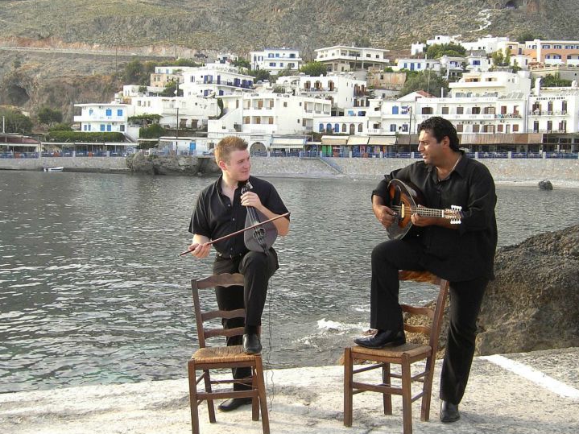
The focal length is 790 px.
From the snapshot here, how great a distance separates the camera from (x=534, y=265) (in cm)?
852

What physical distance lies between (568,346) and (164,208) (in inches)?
1235

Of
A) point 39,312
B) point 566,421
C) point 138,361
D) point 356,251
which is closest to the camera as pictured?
point 566,421

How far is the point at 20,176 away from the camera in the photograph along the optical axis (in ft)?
223

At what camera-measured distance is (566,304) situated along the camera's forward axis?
8.13 meters

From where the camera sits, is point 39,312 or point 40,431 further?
point 39,312

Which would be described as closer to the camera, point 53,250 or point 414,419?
point 414,419

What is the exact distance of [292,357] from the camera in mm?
10269

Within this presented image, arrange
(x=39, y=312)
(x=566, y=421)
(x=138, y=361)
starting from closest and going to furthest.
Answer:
(x=566, y=421) → (x=138, y=361) → (x=39, y=312)

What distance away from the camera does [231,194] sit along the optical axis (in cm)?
560

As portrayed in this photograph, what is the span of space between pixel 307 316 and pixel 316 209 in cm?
2445

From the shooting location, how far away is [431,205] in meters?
5.08

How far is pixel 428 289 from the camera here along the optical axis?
15.9m

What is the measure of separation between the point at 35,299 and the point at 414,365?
9.98 metres

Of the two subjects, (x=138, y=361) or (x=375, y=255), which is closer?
(x=375, y=255)

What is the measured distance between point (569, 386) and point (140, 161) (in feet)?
251

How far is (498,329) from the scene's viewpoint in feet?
27.2

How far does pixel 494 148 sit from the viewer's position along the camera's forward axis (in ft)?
254

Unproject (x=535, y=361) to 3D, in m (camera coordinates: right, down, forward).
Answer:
(2.02, 1.19, 6.51)

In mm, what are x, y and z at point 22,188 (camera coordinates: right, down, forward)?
(-17076, -1855, 51140)

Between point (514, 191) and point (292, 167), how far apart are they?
25972 mm

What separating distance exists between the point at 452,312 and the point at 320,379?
155 cm

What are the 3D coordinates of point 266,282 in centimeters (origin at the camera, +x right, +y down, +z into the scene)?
(-15, 43, 527)
